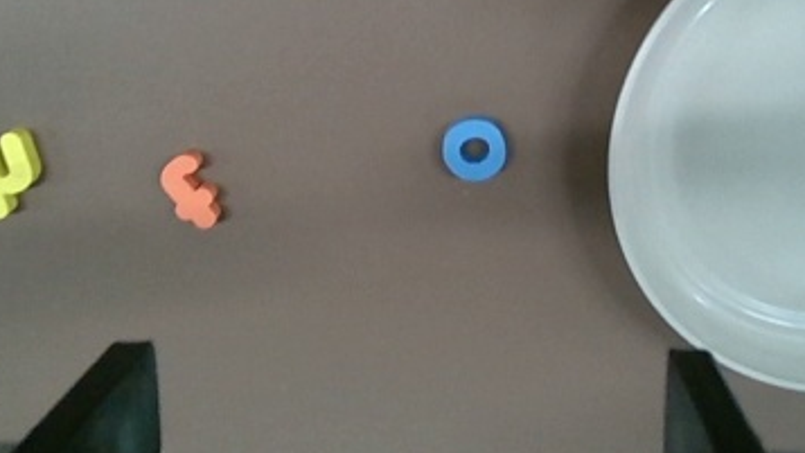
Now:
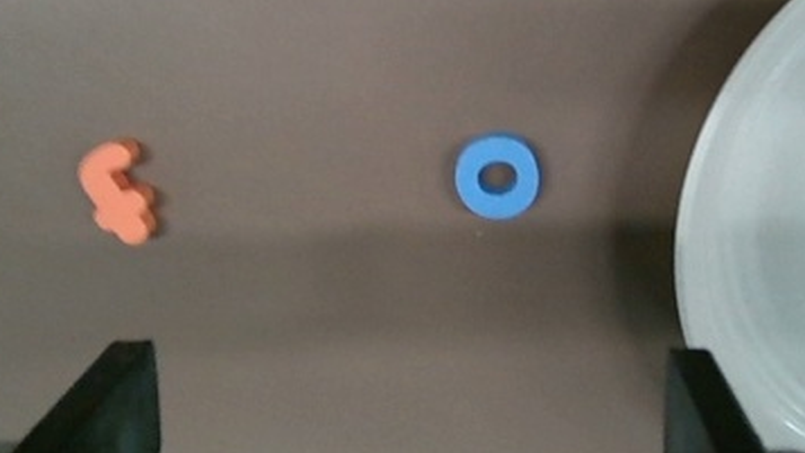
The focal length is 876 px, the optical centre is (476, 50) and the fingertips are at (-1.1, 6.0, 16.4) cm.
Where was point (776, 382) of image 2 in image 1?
[688, 266]
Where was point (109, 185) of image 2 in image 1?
[184, 187]
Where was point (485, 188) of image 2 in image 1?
[466, 158]
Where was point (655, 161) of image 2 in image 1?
[592, 122]
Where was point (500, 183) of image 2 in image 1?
[477, 154]
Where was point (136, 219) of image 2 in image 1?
[207, 210]
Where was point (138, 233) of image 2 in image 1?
[210, 220]
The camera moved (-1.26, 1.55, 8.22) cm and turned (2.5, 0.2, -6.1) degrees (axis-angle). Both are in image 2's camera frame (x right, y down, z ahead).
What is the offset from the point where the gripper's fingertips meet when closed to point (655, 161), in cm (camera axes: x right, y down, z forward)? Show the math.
Same point in image 1: (592, 122)
Lens distortion: small
Corrected for the turn = (592, 122) rotated by (-2.5, -0.2, 6.1) degrees = (579, 172)
Disparity in x = 579 − 655 = -76 px
Pixels from centre = 579 − 476 = 103 px
Depth = (focal length × move right − pixels from centre × move ahead) / disparity = (876 × (-1.26) − 103 × 8.22) / (-76) = (-1103.76 − 846.66) / (-76) = -1950.42 / (-76) = 25.7 cm
Right of the camera = (x − centre x) × depth / focal length = (655 − 476) × 25.7 / 876 = 5.3 cm
Down from the camera = (y − centre y) × depth / focal length = (161 − 50) × 25.7 / 876 = 3.3 cm
From the fingertips = (right, down, depth) − fingertips = (5.3, 3.3, 25.7) − (-1.1, 6.0, 16.4) = (6.4, -2.7, 9.3) cm
Between the fingers? no
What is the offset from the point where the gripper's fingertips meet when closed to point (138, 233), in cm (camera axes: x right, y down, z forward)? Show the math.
Same point in image 1: (210, 220)
Lens distortion: small
Corrected for the turn = (210, 220) rotated by (-2.5, -0.2, 6.1) degrees = (186, 230)
Disparity in x = 186 − 138 = 48 px
Pixels from centre = 186 − 476 = -290 px
Depth = (focal length × move right − pixels from centre × move ahead) / disparity = (876 × (-1.26) − (-290) × 8.22) / 48 = (-1103.76 − (-2383.8)) / 48 = 1280.04 / 48 = 26.7 cm
Right of the camera = (x − centre x) × depth / focal length = (138 − 476) × 26.7 / 876 = -10.3 cm
Down from the camera = (y − centre y) × depth / focal length = (233 − 50) × 26.7 / 876 = 5.6 cm
From the fingertips = (right, down, depth) − fingertips = (-10.3, 5.6, 26.7) − (-1.1, 6.0, 16.4) = (-9.2, -0.4, 10.3) cm
Between the fingers? no
